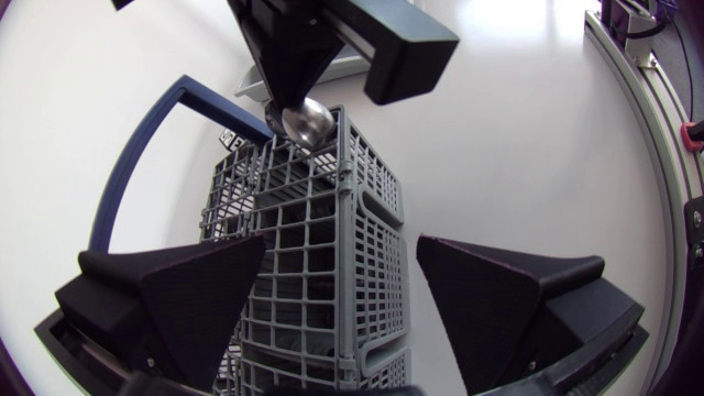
Q1. depth of the spoon seen at 298,119
In centimetres, please. Round it.
A1. 14

Q2. How much distance lies between the spoon seen at 298,119 and the blue handle seen at 143,131, point to point? In centimetres, please. Round it.
A2. 9

Q3. What's the range from the camera to pixel 498,80? In centimetres, please. Round it.
A3. 23

Q4. Depth to the blue handle seen at 143,131, please. In centimetres, please. Round it.
A4. 10

Q5. Which of pixel 272,330 and pixel 530,228 is the camera farther from?
A5. pixel 530,228

Q6. Pixel 491,150 — depth? In centimetres, please. Round it.
A6. 21

Q7. Give the depth of pixel 161,99 relative to the camera. In centimetres, please. Round it.
A7. 11

Q8. Depth estimate for pixel 525,65, please. In centimetres, please. Round it.
A8. 22

